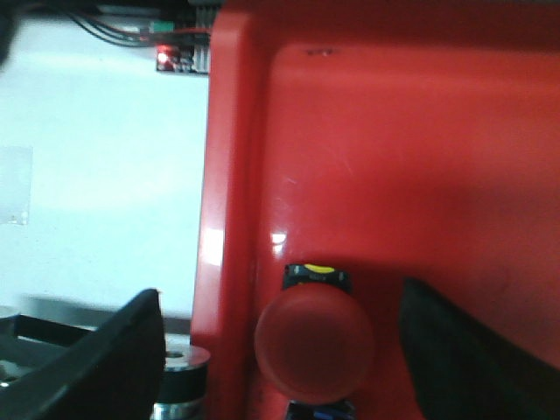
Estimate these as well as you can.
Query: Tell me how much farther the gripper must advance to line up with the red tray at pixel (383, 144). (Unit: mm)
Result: 117
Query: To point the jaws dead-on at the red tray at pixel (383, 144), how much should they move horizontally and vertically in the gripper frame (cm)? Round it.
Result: right 5; up 2
